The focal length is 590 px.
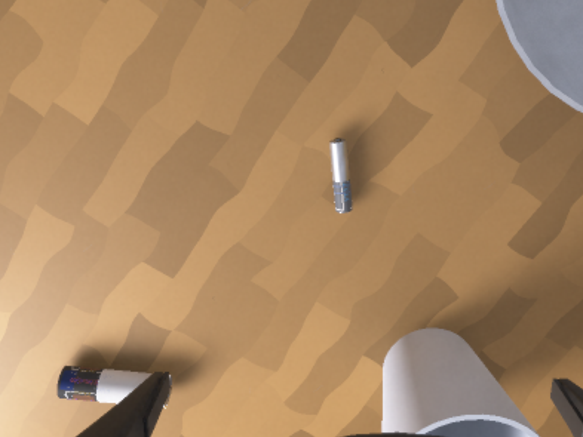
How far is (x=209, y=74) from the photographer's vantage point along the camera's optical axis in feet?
1.125

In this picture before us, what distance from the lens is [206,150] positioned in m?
0.358

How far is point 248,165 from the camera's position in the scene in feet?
1.182

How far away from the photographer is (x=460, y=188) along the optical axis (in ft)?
1.186

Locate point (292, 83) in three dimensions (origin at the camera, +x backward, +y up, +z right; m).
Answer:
(-0.343, 0.079, 0.001)

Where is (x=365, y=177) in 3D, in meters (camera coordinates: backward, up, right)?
(-0.361, 0.026, 0.046)

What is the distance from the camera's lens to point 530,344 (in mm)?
397

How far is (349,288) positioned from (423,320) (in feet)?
0.183

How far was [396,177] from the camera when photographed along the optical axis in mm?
360

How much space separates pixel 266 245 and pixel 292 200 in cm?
3.4

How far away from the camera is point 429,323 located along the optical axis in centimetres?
39.4

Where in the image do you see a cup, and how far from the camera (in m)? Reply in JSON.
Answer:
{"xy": [454, 391], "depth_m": 0.312}

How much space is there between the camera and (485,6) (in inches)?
12.81

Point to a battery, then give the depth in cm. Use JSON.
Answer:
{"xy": [340, 175], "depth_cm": 35.0}
